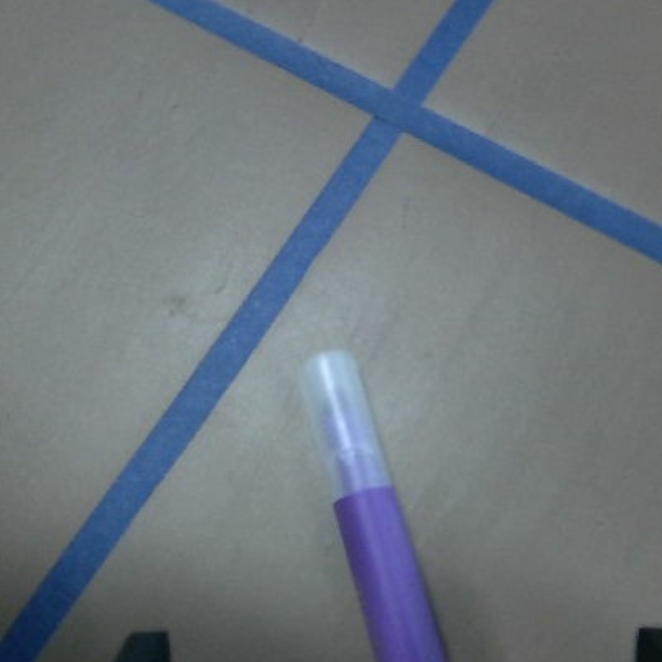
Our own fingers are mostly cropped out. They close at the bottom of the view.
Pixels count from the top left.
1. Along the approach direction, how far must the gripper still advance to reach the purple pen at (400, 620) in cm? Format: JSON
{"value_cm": 1.3}
